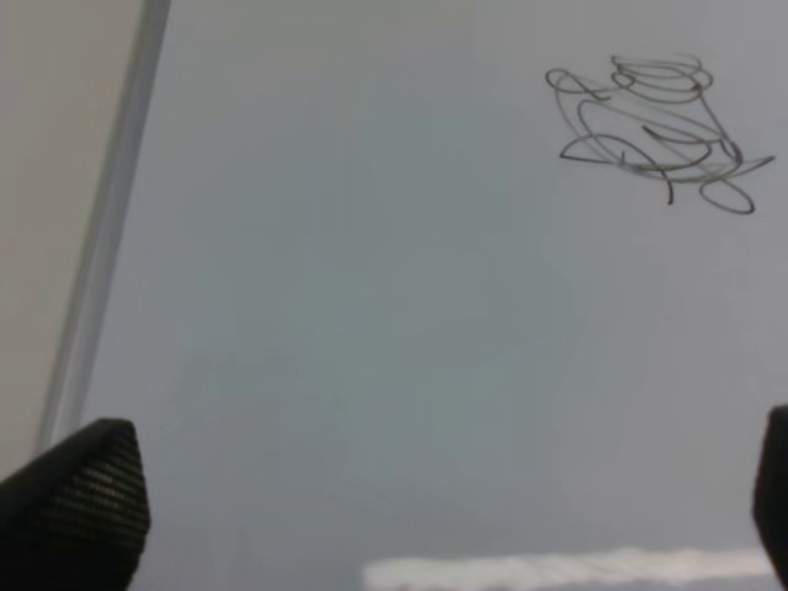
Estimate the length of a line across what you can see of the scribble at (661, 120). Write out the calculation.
True size ≈ 14.3 cm
Edges: (548, 72), (764, 165)
Apparent size = √((764 − 548)² + (165 − 72)²) = 235 px
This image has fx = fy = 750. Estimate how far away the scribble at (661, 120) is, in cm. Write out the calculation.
Distance = focal length × true size ÷ apparent size = 750 × 14.3 ÷ 235 = 45.6 cm
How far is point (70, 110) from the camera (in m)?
0.470
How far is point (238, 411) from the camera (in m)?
0.361
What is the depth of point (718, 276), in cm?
40.3
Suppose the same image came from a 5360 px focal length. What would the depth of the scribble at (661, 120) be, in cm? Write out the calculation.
Distance = focal length × true size ÷ apparent size = 5360 × 14.3 ÷ 235 = 326.2 cm
